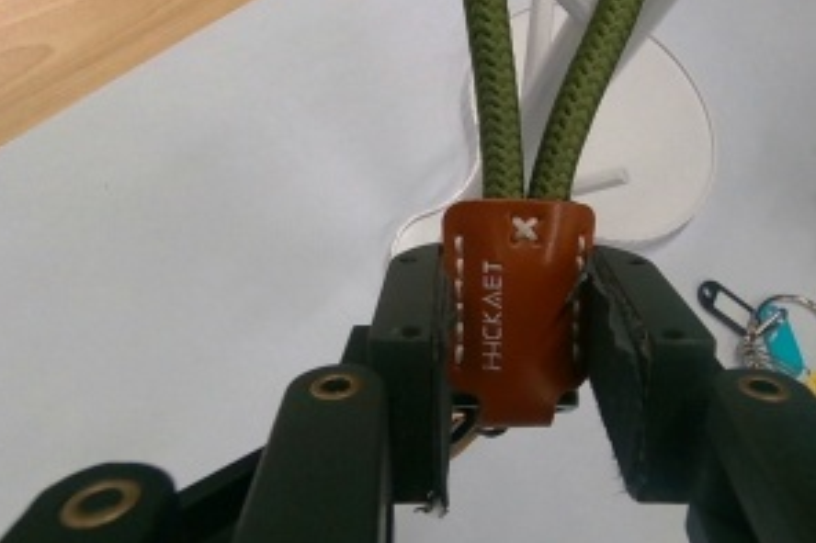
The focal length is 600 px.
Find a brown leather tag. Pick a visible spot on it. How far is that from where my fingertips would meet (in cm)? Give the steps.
Where the fingertips would meet: at (506, 280), depth ≈ 10.8 cm
Brown leather tag: at (516, 243), depth ≈ 9.8 cm
Forward = object depth - fingertip depth = 9.8 - 10.8 = -1.0 cm
Right of the fingertips ≈ 0.1 cm
Down from the fingertips ≈ -0.6 cm
Distance = sqrt(forward^2 + right^2 + down^2) = sqrt((-1.0)^2 + 0.1^2 + (-0.6)^2) = 1.2 cm
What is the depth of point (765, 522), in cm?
6.0
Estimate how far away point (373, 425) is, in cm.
6.9
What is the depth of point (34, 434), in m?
0.25
